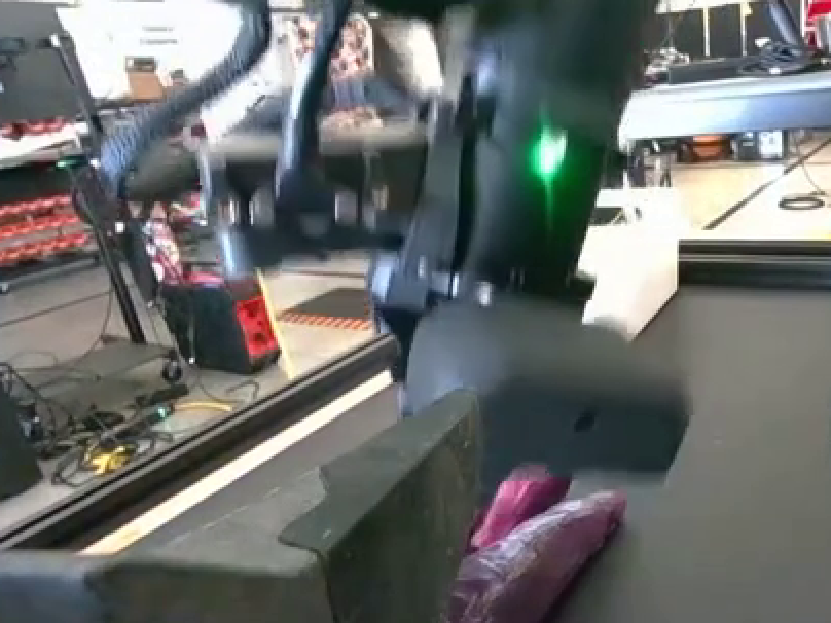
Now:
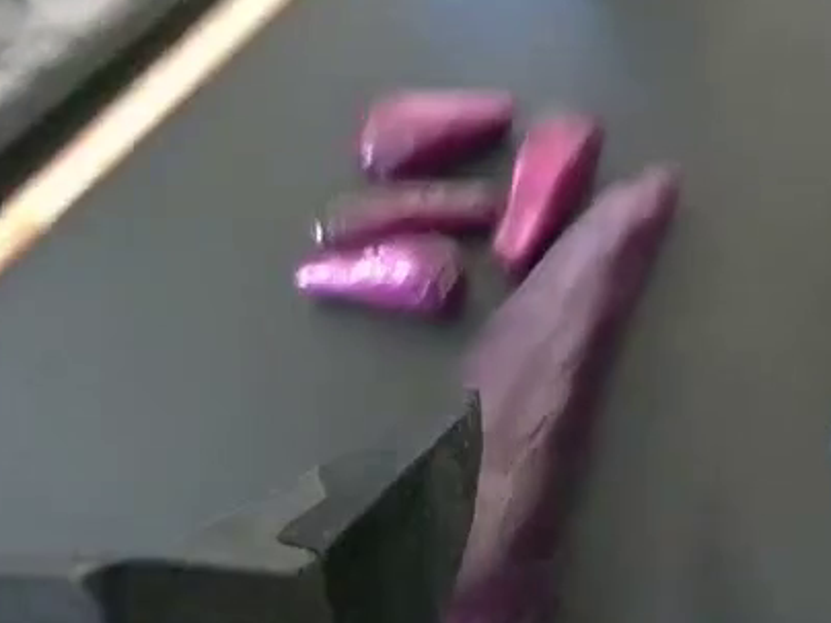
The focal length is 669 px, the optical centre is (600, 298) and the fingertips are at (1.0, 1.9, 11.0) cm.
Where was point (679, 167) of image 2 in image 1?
[624, 497]
